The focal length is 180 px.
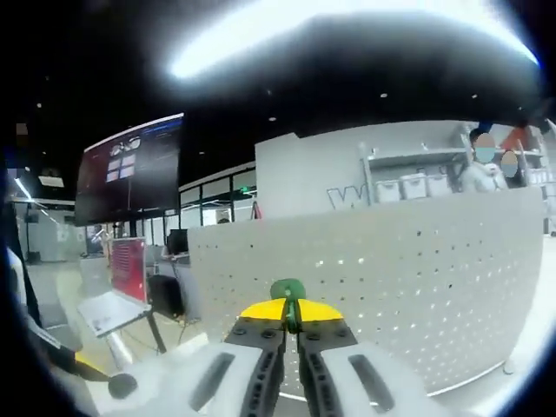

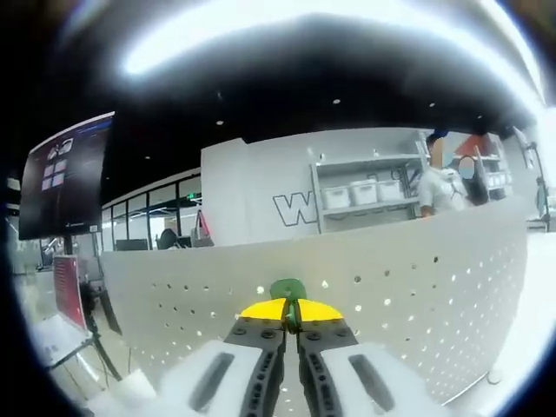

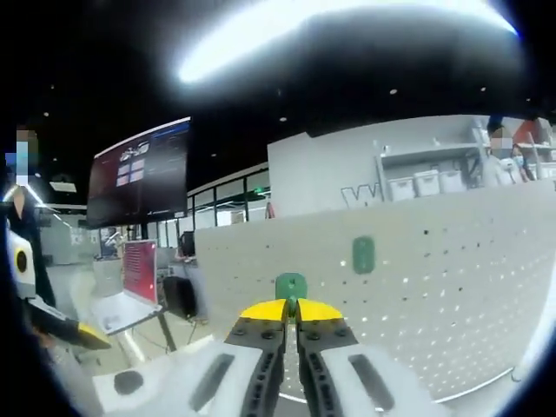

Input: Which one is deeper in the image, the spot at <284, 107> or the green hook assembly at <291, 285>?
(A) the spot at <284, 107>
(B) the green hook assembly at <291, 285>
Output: (A) the spot at <284, 107>
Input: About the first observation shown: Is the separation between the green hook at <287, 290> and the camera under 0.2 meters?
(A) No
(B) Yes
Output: (B) Yes
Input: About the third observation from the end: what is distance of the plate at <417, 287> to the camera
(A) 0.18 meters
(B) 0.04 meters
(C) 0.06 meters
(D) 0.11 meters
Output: (A) 0.18 meters
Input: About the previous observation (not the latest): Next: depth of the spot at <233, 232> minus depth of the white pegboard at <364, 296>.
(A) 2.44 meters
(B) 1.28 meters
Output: (A) 2.44 meters
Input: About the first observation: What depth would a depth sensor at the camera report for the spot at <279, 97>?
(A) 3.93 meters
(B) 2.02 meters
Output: (B) 2.02 meters
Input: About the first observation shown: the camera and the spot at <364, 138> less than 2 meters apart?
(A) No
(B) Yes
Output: (A) No
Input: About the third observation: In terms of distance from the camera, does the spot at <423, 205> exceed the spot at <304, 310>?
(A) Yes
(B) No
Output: (A) Yes
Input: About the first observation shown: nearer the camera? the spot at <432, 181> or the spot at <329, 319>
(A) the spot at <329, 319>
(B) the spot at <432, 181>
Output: (A) the spot at <329, 319>
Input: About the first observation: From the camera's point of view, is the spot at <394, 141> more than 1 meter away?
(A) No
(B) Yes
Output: (B) Yes
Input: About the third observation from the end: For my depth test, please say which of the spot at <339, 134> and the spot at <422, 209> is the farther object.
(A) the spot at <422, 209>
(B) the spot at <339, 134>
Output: (B) the spot at <339, 134>
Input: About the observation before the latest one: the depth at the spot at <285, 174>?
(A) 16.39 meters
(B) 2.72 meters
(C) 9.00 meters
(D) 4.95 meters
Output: (B) 2.72 meters
